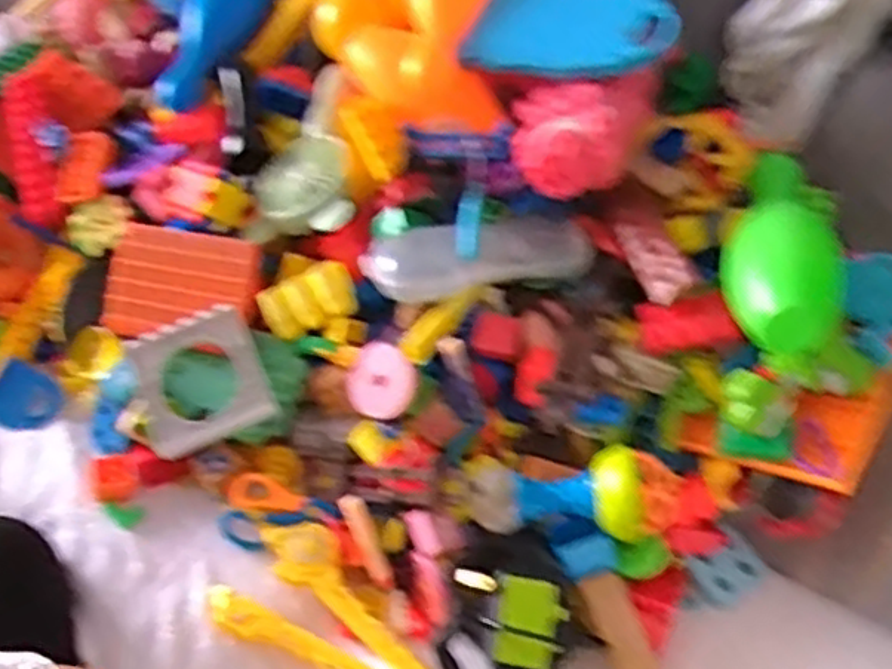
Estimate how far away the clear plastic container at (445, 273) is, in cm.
68.5
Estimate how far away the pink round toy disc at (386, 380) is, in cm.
69.2
